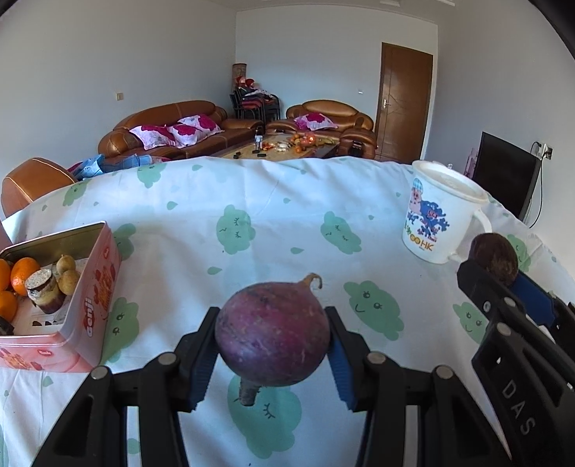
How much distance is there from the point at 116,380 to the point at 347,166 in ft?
1.100

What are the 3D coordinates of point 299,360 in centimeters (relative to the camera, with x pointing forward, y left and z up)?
(7.6, -0.5, -4.5)

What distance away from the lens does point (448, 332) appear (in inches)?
6.49

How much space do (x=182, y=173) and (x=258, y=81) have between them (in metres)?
4.451

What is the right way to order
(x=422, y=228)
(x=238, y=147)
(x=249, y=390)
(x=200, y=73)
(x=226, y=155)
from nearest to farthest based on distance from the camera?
(x=249, y=390), (x=422, y=228), (x=226, y=155), (x=238, y=147), (x=200, y=73)

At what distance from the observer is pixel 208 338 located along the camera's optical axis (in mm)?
83

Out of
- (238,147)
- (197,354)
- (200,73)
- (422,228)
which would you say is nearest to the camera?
(197,354)

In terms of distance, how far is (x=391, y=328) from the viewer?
172 mm

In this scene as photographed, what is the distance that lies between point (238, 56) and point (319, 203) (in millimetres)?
4791

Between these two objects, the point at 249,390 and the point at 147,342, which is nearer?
the point at 249,390

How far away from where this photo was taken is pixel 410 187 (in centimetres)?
32.4

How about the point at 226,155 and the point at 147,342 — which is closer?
the point at 147,342

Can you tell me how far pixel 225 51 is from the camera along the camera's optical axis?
10.769ft

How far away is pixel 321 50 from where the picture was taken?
10.465ft

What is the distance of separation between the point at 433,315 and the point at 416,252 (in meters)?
0.093

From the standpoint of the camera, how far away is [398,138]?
364.4 centimetres

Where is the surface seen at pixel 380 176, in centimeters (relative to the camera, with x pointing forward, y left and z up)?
(32.1, -13.3, 8.3)

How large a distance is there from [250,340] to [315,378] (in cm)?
8.8

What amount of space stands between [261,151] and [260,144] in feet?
0.227

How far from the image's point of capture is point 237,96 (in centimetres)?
356.0

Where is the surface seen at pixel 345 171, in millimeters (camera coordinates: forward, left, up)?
(316, -79, 85)

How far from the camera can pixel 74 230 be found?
7.39 inches
